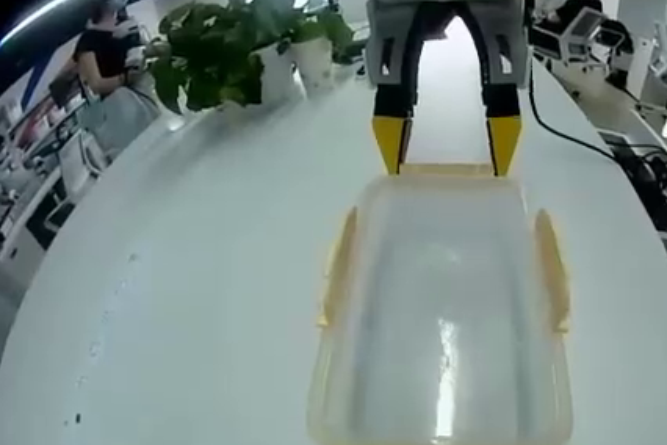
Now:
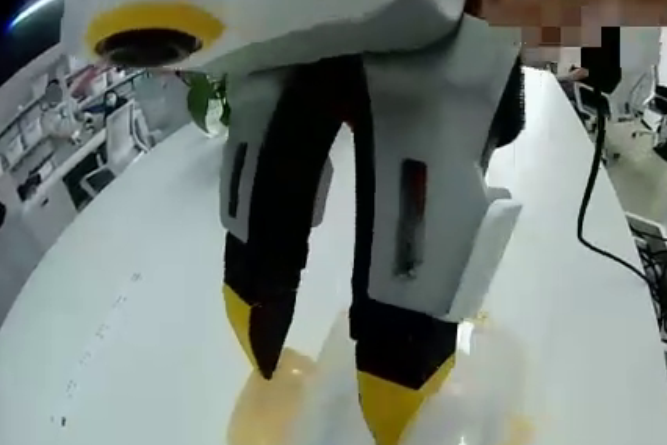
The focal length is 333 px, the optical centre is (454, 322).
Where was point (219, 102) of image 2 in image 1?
[185, 89]
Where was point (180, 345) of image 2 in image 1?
[194, 297]
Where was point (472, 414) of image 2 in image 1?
[497, 280]
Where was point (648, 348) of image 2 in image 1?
[638, 218]
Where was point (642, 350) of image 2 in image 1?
[633, 219]
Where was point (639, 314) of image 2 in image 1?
[622, 193]
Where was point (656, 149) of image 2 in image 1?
[609, 80]
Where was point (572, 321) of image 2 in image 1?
[565, 201]
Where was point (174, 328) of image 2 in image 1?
[184, 285]
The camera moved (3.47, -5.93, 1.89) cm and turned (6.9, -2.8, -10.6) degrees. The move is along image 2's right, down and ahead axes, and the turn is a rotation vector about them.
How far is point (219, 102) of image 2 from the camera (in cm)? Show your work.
Match in image 1: (185, 89)
Lens distortion: too large to triangulate
Estimated depth ≈ 35.7 cm
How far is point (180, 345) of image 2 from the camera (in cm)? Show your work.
Match in image 1: (194, 297)
Lens distortion: too large to triangulate
Estimated depth ≈ 23.7 cm
